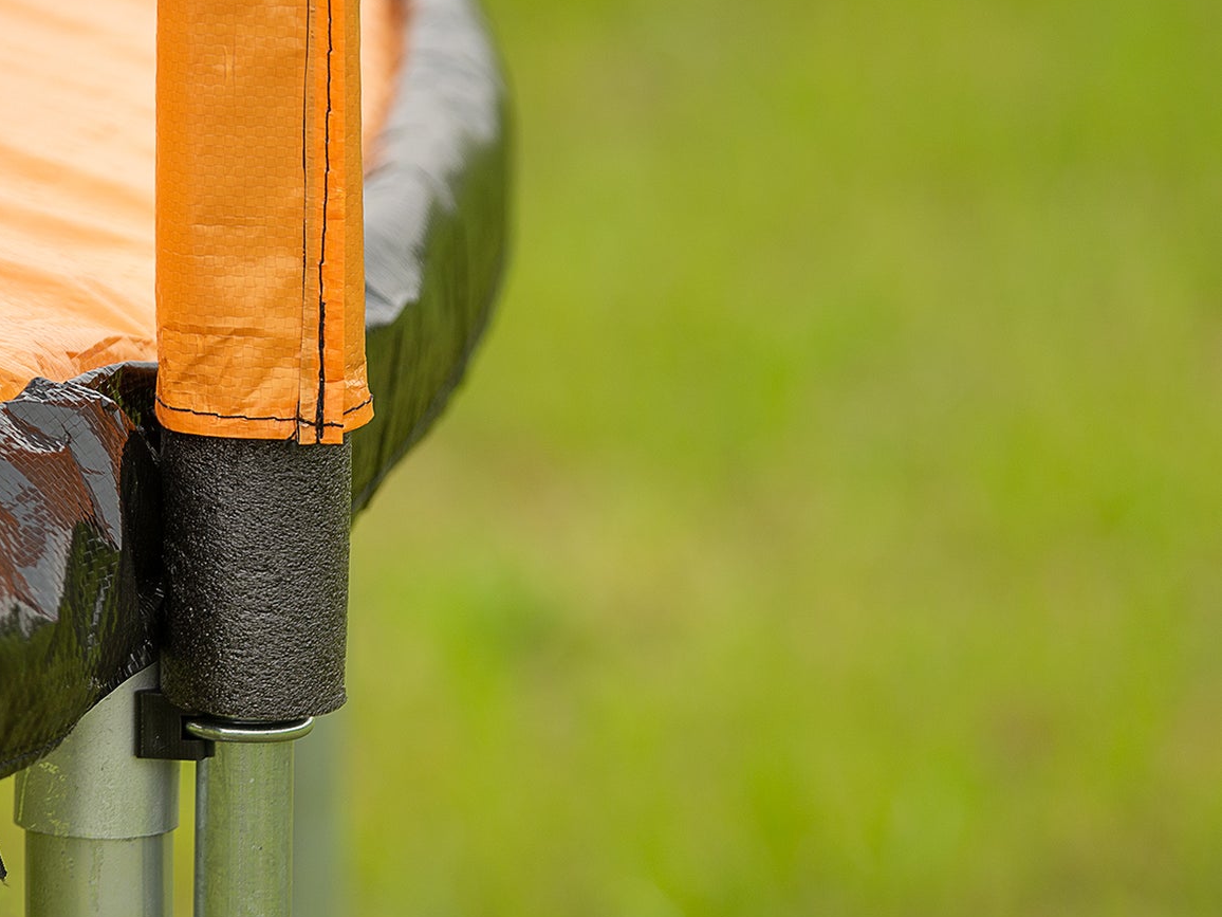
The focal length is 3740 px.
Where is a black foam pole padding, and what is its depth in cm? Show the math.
Pixel: (256, 576)
Edge pixels: (252, 439), (258, 721)
Span in pixels = √((258 - 252)² + (721 - 439)²) = 282 px
Actual span ≈ 7.3 cm
Depth = focal length × actual span / span in pixels = 3740 × 7.3 / 282 = 96.8 cm
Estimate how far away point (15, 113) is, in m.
1.192
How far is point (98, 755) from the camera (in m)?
1.006
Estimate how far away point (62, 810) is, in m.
1.011
